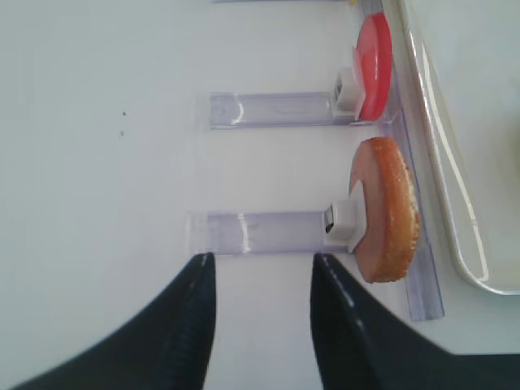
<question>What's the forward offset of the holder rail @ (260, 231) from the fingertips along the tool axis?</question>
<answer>0.174 metres.</answer>
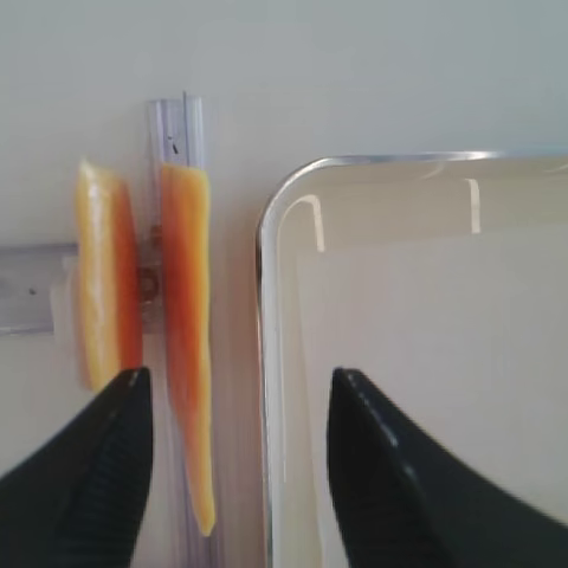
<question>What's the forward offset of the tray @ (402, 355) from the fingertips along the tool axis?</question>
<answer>0.107 metres.</answer>
